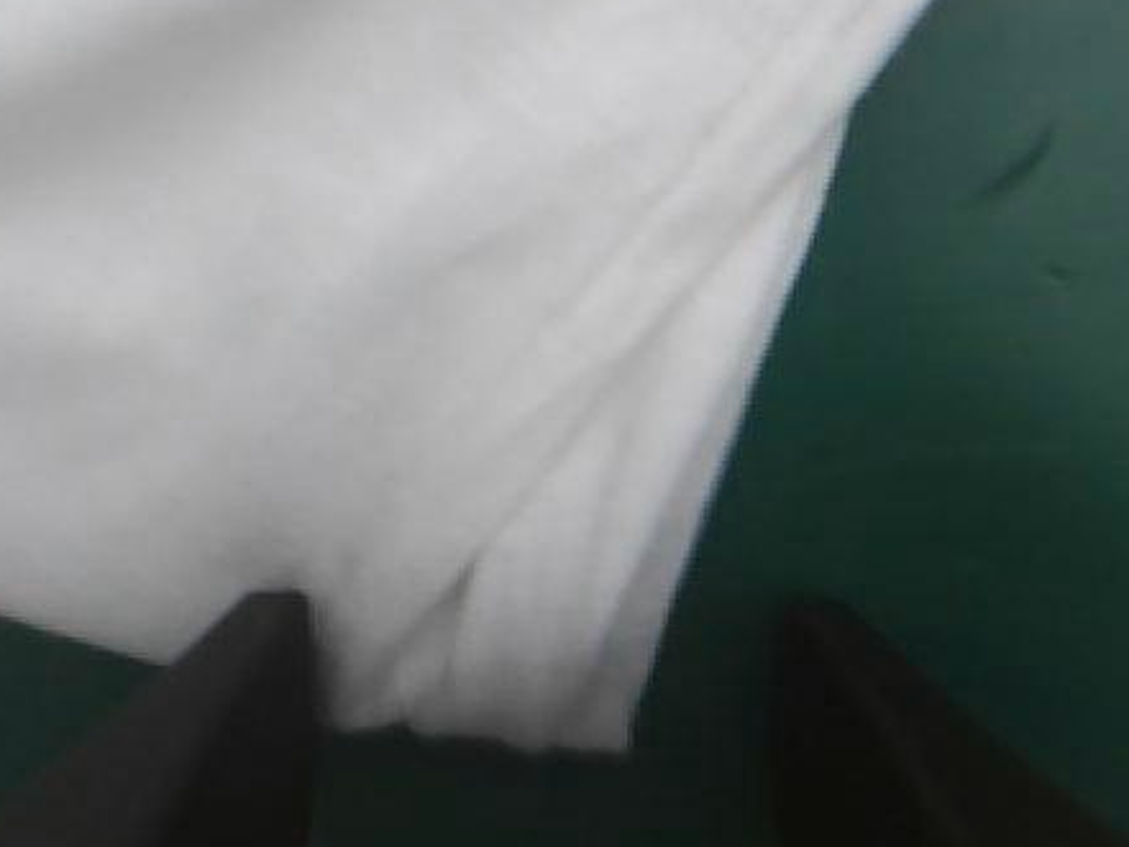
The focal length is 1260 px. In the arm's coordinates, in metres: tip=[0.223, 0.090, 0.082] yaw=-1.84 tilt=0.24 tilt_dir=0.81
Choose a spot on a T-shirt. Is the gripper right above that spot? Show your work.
T-shirt: pixel (231, 190)
Where the gripper would land: (549, 692)
Error right in the image ≈ -0.029 m
Error up in the image ≈ 0.047 m
Image right, in the arm's axes = (cos(yaw), sin(yaw)) = (cos(-1.84), sin(-1.84)) = (-0.266, -0.964)
Image up, in the arm's axes = (-sin(yaw), cos(yaw)) = (0.964, -0.266)
Move = error right × image right + error up × image up = -0.029 × (-0.266, -0.964) + 0.047 × (0.964, -0.266) = (0.053, 0.015) m
Target = tip + move = (0.223, 0.090) + (0.053, 0.015) = (0.276, 0.105) m
Distance to move = √(0.053² + 0.015²) = 0.055 m
Lined up (within 0.02 m)? 0.055 ≥ 0.02, so no
